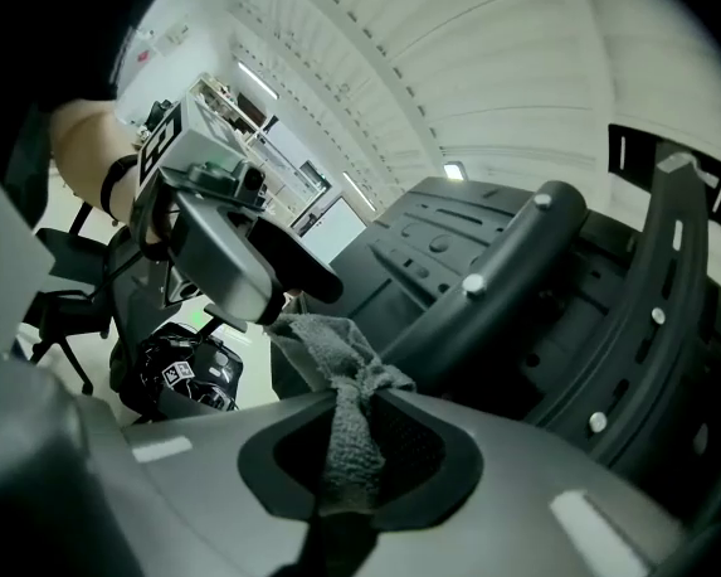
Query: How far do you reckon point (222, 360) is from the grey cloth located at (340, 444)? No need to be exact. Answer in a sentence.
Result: A string stretched from point (222, 360) to the grey cloth located at (340, 444) would measure 96 cm.
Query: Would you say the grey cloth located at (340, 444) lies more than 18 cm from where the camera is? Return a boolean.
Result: False
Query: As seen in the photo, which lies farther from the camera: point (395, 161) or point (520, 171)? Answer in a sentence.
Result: Of the pair point (395, 161) and point (520, 171), the one farther out is point (395, 161).
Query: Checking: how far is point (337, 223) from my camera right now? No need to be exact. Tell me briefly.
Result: The picture puts point (337, 223) at a depth of 224 cm.
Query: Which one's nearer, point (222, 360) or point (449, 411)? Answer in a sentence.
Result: Between point (449, 411) and point (222, 360), the nearer to the camera turns out to be point (449, 411).
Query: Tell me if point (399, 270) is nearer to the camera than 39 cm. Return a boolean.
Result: True
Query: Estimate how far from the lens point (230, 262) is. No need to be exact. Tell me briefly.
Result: The distance from the camera to point (230, 262) is 7 cm.
